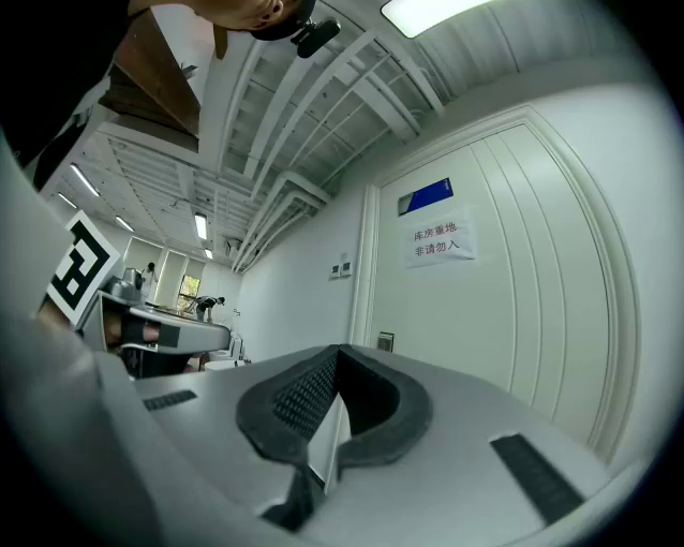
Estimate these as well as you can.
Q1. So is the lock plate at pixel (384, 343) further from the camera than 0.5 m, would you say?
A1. Yes

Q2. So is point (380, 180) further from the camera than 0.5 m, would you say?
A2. Yes

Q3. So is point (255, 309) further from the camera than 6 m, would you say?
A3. No

